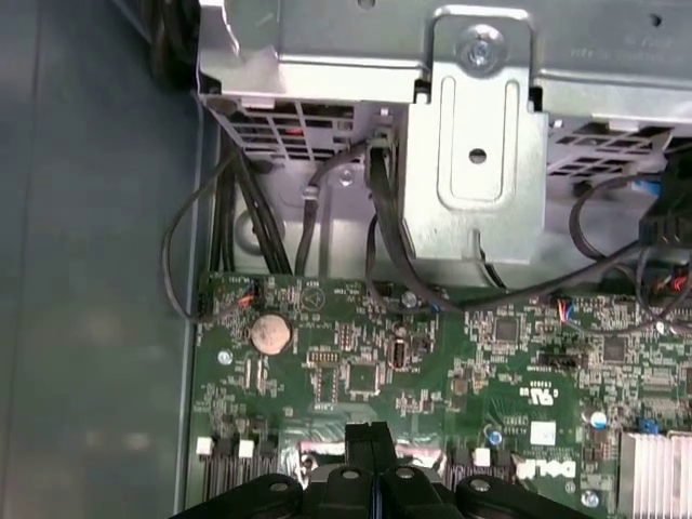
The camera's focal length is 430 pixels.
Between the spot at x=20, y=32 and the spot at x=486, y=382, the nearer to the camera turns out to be the spot at x=20, y=32.
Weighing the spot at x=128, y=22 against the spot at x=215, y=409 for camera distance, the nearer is the spot at x=128, y=22.
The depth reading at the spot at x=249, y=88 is 15 centimetres.
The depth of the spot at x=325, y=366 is 22 centimetres.
